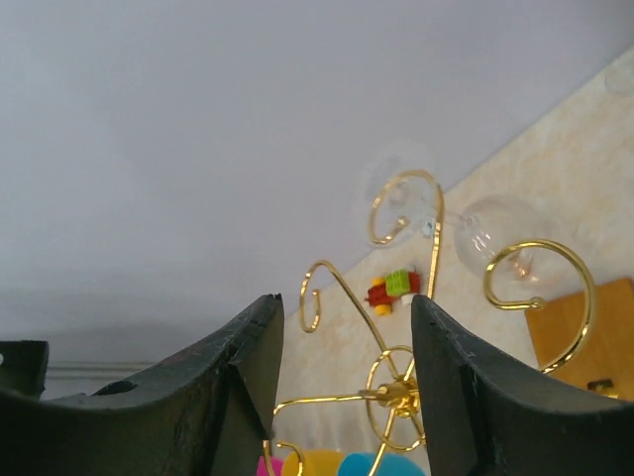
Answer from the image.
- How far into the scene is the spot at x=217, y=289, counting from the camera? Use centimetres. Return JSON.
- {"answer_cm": 82.7}
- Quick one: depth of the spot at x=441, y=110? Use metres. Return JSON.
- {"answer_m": 0.524}
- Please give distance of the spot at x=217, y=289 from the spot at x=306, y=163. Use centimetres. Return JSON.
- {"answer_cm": 36.4}
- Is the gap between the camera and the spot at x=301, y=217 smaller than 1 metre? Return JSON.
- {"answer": true}
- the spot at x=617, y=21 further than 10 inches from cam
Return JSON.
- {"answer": true}
